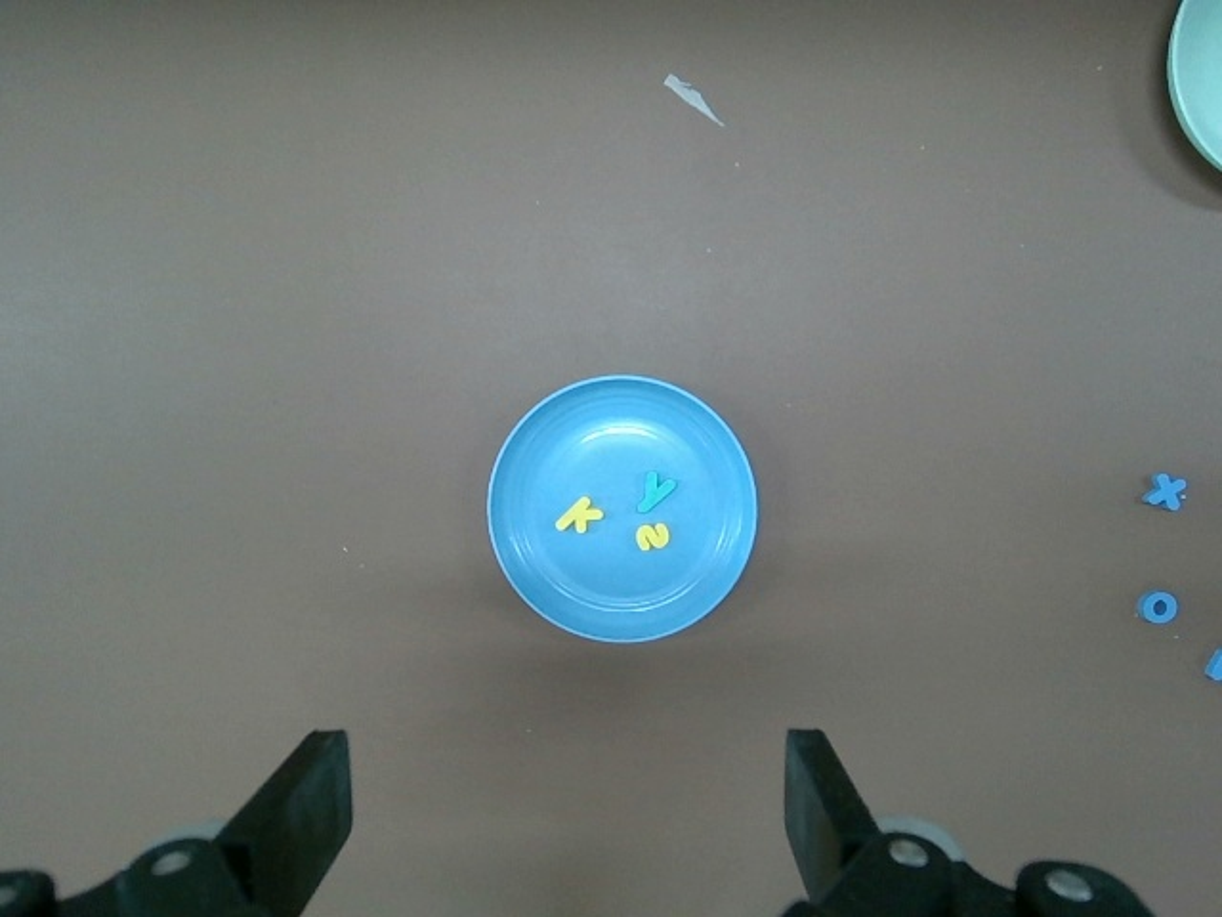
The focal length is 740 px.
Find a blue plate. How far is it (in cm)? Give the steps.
Pixel: (621, 491)
Endpoints: (487, 509), (757, 509)
Apparent size = 757 − 487 = 270 px
Actual size ≈ 19.7 cm
Distance from the camera = focal length × actual size ÷ apparent size = 740 × 19.7 ÷ 270 = 54.0 cm
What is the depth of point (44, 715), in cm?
59.1
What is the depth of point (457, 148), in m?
0.548
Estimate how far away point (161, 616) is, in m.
0.582
